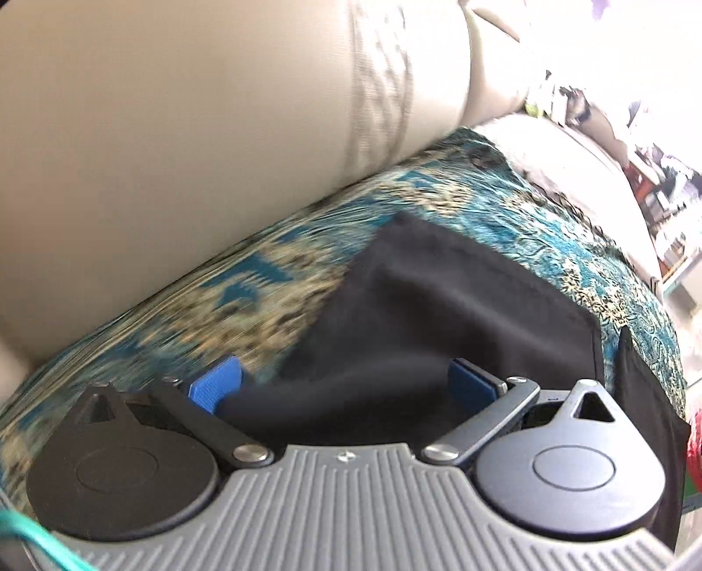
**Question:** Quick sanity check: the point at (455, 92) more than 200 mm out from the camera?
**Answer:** Yes.

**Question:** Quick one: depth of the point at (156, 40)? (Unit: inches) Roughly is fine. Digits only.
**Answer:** 3

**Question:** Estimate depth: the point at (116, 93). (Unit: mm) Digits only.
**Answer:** 80

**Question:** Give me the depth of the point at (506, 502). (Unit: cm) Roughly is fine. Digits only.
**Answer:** 4

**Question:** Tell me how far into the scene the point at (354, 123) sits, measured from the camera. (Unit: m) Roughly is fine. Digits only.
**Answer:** 0.18

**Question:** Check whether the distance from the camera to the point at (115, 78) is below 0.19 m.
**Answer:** Yes.

